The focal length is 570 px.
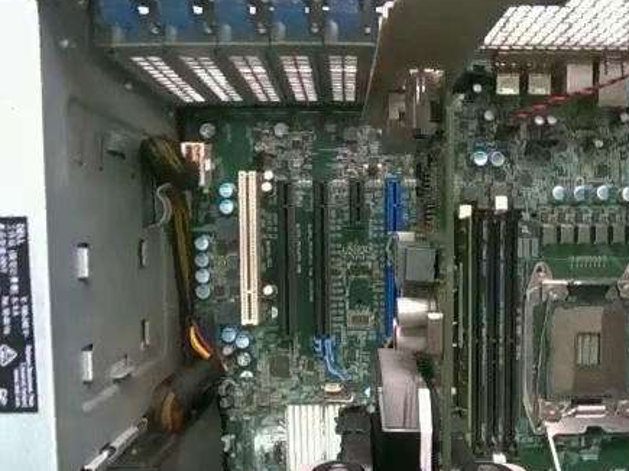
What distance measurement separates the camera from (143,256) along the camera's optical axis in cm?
28.0

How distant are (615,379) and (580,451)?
48 millimetres

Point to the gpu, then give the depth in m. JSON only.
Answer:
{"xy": [402, 442], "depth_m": 0.116}

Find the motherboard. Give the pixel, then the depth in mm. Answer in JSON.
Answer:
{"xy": [328, 240], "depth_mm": 330}

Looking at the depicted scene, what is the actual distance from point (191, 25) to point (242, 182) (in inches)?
4.34

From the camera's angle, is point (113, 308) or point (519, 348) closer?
point (113, 308)

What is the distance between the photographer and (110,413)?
235 millimetres

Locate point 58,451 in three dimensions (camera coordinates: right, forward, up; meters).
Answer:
(-0.085, 0.194, -0.072)

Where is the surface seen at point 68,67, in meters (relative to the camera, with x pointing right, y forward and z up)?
(-0.086, 0.210, 0.059)

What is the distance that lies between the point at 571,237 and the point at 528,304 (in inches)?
1.81

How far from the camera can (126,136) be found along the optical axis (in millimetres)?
261

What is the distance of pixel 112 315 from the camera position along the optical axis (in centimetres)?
24.3

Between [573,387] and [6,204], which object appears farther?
[573,387]

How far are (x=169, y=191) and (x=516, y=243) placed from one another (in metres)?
0.19

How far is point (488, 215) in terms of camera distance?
31.8 centimetres

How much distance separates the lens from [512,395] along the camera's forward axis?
1.060 ft

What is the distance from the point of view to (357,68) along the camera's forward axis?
0.26m

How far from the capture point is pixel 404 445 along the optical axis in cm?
11.6
